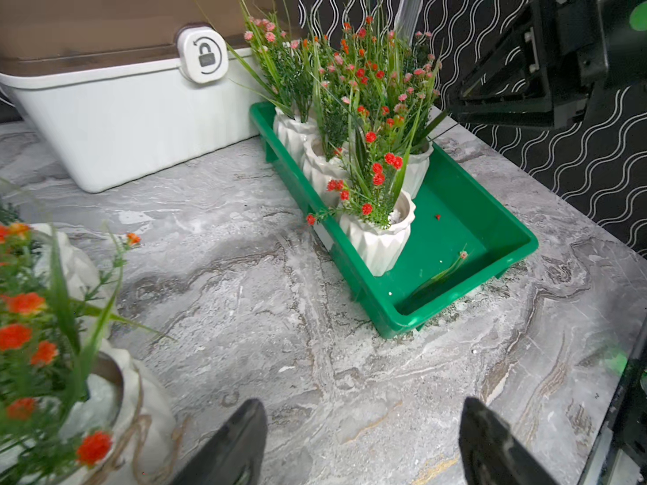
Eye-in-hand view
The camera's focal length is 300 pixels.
**how far do the fingers have to go forward to get to the green storage box at (475, 225)**
35.0 cm more.

**How much more forward travel do the fingers need to be level with the pot at (378, 244)?**
Estimated 22.2 cm.

**which direction should the robot hand go, and how much, to face the orange-flowered potted gypsophila at (59, 459) straight on**
12.8 cm to the left and 4.1 cm down in the end effector's frame.

**Would lining up on the pot at (378, 244) mean heading right? Write 1 for yes and 0 for no.**
1

**Estimate the left/right move needed to align the gripper with the green storage box at (475, 225).**
Estimate: 16.5 cm to the right.

**Determine the axial distance between the fingertips and the orange-flowered potted gypsophila at (59, 459).**
Estimated 1.2 cm.

